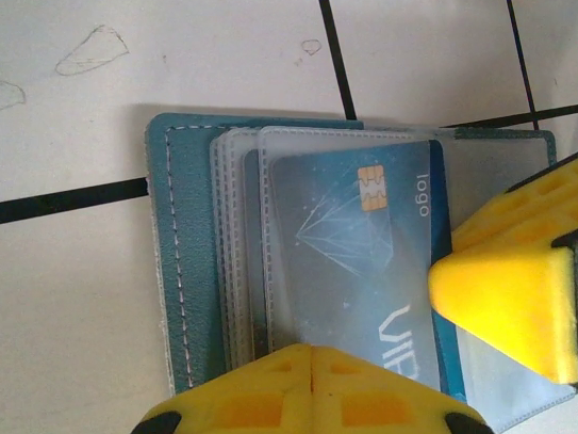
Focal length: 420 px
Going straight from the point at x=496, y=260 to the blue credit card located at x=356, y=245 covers 1.3 inches.
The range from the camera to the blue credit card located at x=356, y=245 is 4.1 inches.
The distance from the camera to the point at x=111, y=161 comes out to 3.5 inches.
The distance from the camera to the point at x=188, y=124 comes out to 3.6 inches.
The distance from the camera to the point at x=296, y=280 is 3.7 inches.
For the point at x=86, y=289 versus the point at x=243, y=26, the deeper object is the point at x=243, y=26.
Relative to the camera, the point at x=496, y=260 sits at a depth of 3.9 inches.
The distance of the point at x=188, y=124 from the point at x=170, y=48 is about 0.8 inches.
